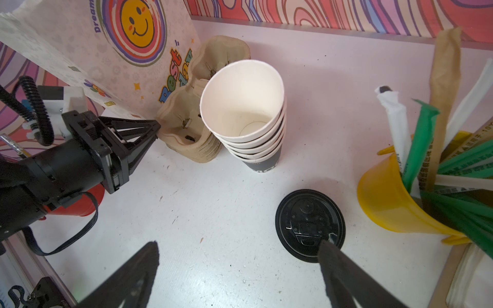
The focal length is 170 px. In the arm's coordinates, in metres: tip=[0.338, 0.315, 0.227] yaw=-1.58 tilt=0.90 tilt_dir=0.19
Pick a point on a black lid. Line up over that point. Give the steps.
Black lid: at (309, 216)
Where the gripper would land: (270, 240)
Offset right in the picture ≈ 0.063 m
Offset up in the picture ≈ 0.032 m
Picture right, in the arm's axes = (cos(yaw), sin(yaw)) = (cos(-1.58), sin(-1.58)) = (-0.009, -1.000)
Picture up, in the arm's axes = (-sin(yaw), cos(yaw)) = (1.000, -0.009)
Move = offset right × picture right + offset up × picture up = 0.063 × (-0.009, -1.000) + 0.032 × (1.000, -0.009) = (0.031, -0.063) m
Target = tip + move = (0.338, 0.315) + (0.031, -0.063) = (0.369, 0.252) m
Distance to move = √(0.031² + (-0.063)²) = 0.070 m
Lined up to begin with (within 0.02 m)? 0.070 ≥ 0.02, so no
